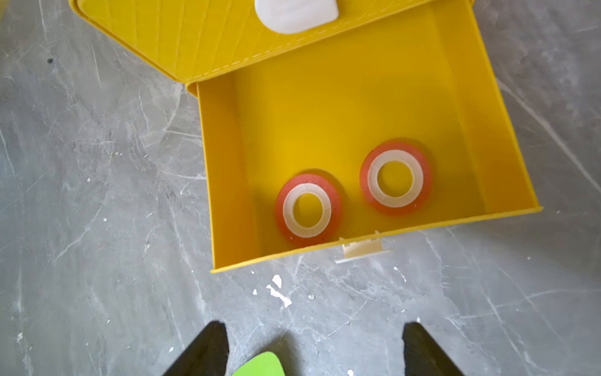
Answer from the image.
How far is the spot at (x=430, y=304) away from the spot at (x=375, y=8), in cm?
18 cm

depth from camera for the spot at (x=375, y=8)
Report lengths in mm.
150 mm

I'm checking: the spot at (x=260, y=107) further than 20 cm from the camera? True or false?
true

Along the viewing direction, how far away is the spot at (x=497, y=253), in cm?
19 cm

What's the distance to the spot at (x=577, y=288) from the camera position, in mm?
175 mm

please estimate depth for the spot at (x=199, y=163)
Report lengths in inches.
10 in

